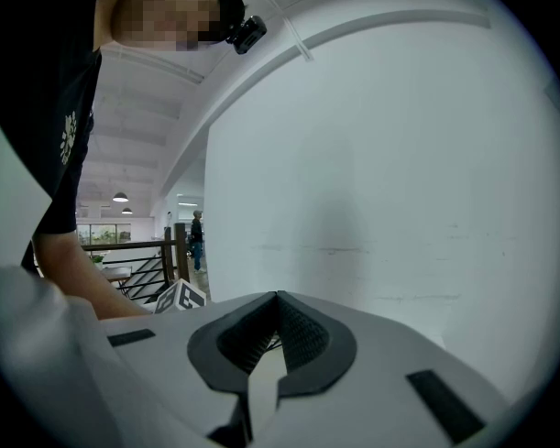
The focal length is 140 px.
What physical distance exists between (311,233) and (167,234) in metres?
3.243

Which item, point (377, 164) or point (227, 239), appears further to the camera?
point (227, 239)

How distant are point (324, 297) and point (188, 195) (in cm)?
475.5

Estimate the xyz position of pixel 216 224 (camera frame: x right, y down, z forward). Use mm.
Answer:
(-436, 0, 898)

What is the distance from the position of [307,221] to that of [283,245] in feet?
0.487

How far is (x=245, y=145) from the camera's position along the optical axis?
2.345 feet

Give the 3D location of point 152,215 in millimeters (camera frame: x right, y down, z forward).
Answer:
(-5368, -346, 4544)

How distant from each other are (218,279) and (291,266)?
665mm

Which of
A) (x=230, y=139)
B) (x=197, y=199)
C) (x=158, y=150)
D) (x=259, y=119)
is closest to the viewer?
(x=259, y=119)

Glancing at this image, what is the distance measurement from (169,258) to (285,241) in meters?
3.111

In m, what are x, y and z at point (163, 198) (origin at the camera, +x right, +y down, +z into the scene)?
(-3.346, -0.740, 3.214)

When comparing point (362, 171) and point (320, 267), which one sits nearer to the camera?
point (362, 171)

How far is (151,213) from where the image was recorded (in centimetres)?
451.3

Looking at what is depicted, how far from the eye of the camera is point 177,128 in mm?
1930

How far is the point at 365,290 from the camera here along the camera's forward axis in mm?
372

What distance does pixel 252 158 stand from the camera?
677 mm

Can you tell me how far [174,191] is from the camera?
11.468 feet

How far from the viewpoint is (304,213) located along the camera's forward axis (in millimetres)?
508

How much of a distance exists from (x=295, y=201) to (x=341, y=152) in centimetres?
24.2

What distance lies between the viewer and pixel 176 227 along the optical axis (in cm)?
172.4

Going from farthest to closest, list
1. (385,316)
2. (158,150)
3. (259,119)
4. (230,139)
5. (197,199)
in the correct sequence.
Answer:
(197,199) → (158,150) → (230,139) → (259,119) → (385,316)

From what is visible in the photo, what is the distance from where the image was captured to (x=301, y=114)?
0.498 metres

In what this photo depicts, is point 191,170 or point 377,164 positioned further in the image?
point 191,170
